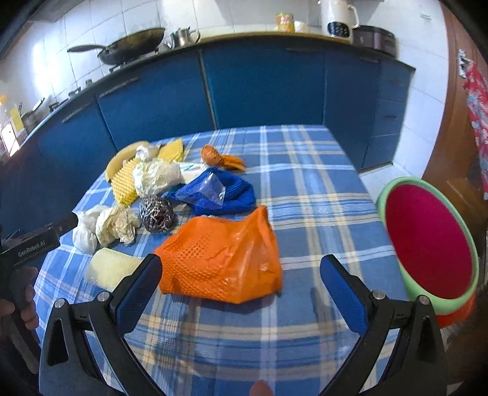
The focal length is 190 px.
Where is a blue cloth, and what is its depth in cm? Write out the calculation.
Location: (239, 199)
Edges: (168, 193), (252, 188)
Size in pixels = √((252 − 168)² + (193 − 188)²) = 84 px
Real size ≈ 10.3 cm
Distance = focal length × real size / size in pixels = 190 × 10.3 / 84 = 23.3 cm
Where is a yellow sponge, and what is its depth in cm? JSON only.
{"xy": [171, 151], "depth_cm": 34.0}
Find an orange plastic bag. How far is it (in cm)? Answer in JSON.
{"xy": [217, 259], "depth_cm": 12.8}
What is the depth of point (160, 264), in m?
0.108
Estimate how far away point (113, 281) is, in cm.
14.8
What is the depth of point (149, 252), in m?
0.197
